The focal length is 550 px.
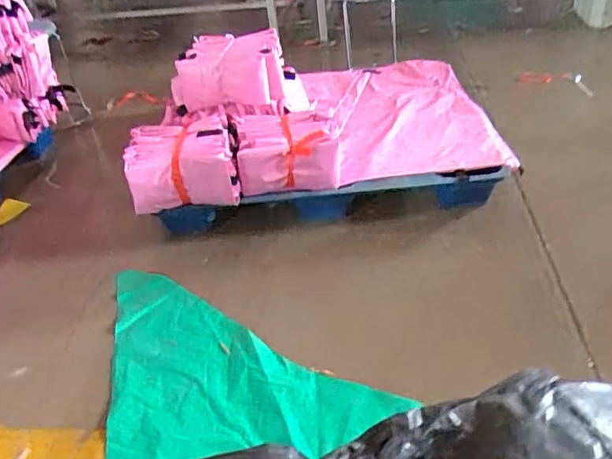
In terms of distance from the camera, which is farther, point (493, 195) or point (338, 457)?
point (493, 195)

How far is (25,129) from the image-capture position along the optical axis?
2241mm

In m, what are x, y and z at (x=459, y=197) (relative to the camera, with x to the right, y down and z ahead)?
(0.489, -0.102, 1.743)

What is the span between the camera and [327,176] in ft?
5.74

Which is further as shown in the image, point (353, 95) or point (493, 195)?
point (353, 95)

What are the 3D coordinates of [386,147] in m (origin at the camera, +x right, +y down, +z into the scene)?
(0.268, -0.271, 1.818)

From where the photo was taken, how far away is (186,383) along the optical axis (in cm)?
137.5

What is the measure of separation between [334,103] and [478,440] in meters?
1.79

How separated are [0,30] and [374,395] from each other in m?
1.92

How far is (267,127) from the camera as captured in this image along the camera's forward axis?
1.77m

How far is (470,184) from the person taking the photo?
171.8 centimetres

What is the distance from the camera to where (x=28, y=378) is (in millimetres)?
1480

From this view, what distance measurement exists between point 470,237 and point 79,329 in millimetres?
1209

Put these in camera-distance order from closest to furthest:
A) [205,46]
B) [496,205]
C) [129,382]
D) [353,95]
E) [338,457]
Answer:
[338,457], [129,382], [496,205], [205,46], [353,95]

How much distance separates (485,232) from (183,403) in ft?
3.34

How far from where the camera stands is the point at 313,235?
5.882 ft

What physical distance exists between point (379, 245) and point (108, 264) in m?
0.94

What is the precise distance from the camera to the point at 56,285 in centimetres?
188.3

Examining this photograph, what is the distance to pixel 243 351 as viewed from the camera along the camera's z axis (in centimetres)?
142.2

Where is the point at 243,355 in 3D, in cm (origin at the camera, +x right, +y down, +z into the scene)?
(-15.9, 32.4, 140.6)

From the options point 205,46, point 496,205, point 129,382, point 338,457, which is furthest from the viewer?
point 205,46

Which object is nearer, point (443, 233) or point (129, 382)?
point (129, 382)

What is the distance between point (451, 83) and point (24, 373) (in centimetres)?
177.7
